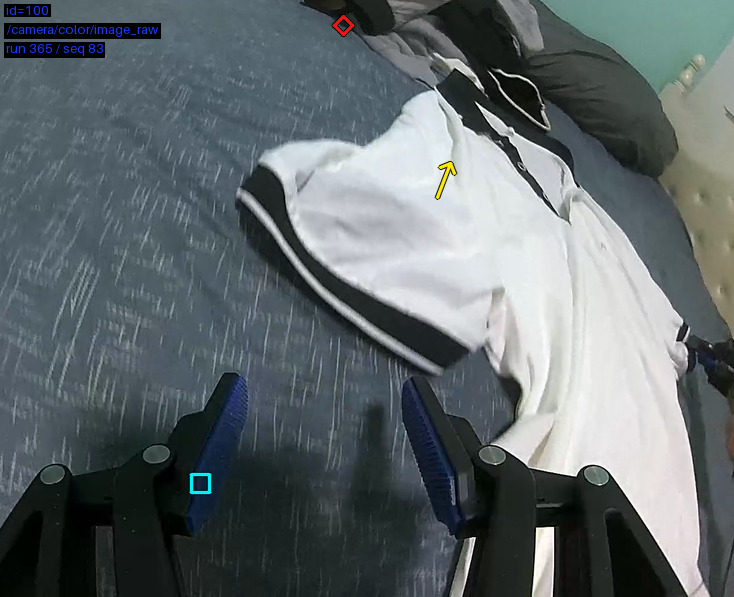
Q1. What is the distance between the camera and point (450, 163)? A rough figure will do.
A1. ~27 centimeters

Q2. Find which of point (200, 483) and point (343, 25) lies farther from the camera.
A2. point (343, 25)

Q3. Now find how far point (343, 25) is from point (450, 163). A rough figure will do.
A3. ~29 centimeters

